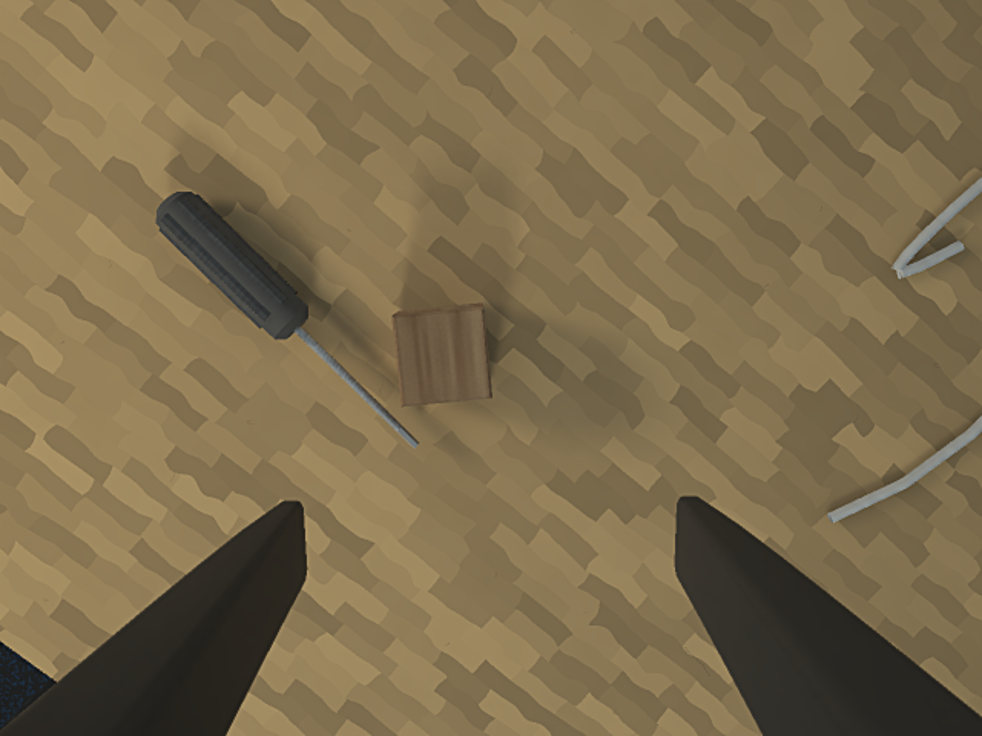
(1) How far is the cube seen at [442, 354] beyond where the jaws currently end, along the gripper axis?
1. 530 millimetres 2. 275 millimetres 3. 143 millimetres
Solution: 3. 143 millimetres
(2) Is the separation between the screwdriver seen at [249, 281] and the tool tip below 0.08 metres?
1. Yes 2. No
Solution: 2. No
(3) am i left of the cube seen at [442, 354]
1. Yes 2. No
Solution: 2. No
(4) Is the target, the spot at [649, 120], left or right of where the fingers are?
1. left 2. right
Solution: 2. right
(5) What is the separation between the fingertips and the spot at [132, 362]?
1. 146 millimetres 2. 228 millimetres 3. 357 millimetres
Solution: 2. 228 millimetres
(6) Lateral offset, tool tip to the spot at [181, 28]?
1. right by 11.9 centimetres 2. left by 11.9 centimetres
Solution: 2. left by 11.9 centimetres
